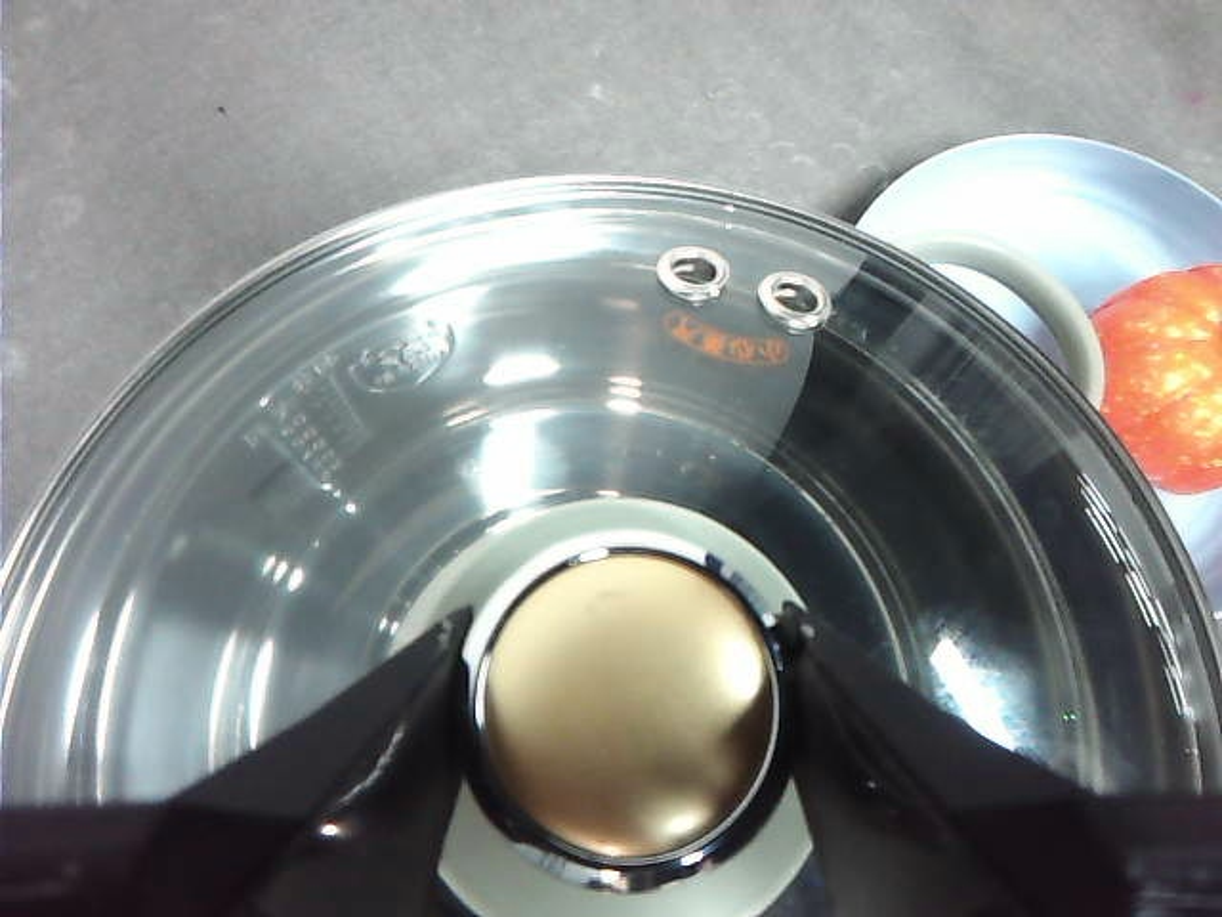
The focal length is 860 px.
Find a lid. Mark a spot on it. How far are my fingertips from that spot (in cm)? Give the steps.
Where the fingertips would meet: pixel (625, 634), depth ~ 13.3 cm
Lid: pixel (485, 386), depth ~ 16.9 cm
Forward = object depth - fingertip depth = 16.9 - 13.3 = 3.6 cm
Right of the fingertips ~ -2.7 cm
Down from the fingertips ~ -4.1 cm
Total distance = sqrt(forward**2 + right**2 + down**2) = sqrt(3.6**2 + (-2.7)**2 + (-4.1)**2) = 6.1 cm
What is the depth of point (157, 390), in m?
0.147
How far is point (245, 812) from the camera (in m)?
0.065
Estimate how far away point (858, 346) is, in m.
0.172
